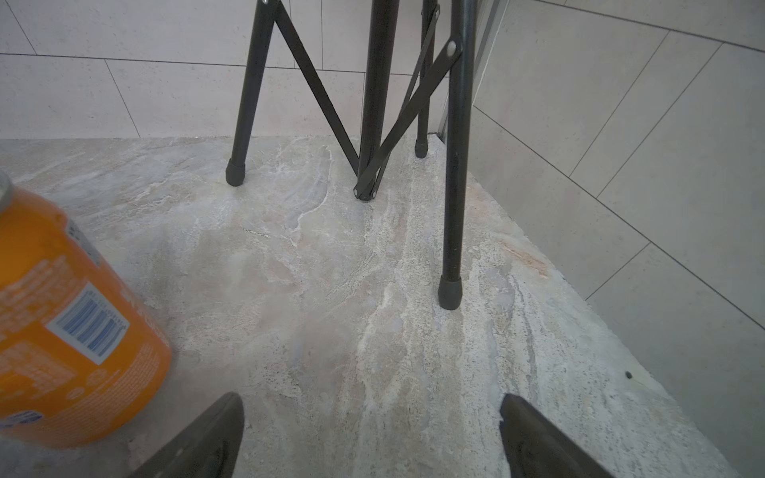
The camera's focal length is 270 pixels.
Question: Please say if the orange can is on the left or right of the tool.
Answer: left

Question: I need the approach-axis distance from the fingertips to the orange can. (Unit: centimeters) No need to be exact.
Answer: 2

